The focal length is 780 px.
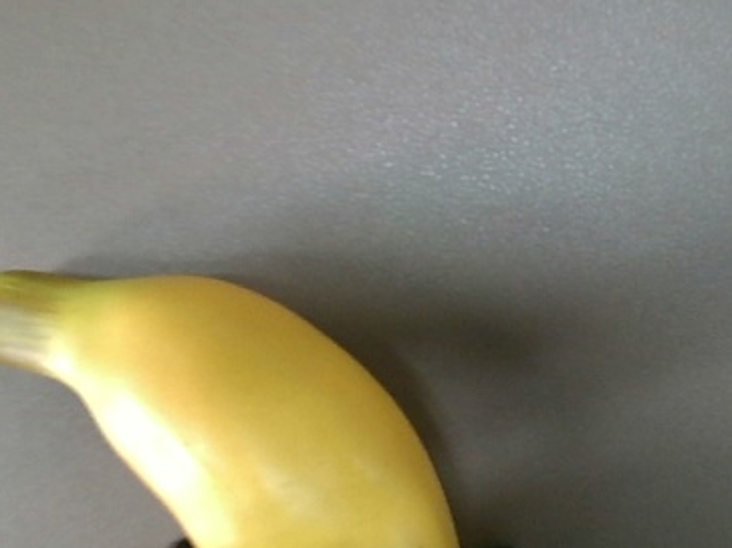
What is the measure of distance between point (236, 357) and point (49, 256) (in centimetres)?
5.3

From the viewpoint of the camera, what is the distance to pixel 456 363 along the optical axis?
141mm

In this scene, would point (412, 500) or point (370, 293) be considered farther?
point (370, 293)

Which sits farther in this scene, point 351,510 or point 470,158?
point 470,158

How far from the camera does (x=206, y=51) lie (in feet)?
0.472

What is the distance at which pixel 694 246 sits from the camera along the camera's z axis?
13.4cm

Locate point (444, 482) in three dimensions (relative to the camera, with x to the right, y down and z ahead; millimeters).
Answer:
(15, 38, 143)

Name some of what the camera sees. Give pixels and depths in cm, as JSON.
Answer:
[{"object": "banana", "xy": [295, 484], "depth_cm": 11.2}]

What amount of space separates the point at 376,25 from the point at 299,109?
20 millimetres

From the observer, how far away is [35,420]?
6.01 inches

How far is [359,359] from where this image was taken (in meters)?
0.144

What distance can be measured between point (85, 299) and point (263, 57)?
0.053 metres

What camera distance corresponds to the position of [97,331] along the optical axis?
126 mm

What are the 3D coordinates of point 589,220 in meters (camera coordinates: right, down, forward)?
(0.039, -0.009, 0.136)

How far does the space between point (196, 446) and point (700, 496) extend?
88 millimetres

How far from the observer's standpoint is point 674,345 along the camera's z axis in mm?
135

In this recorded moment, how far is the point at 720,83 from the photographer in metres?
0.131
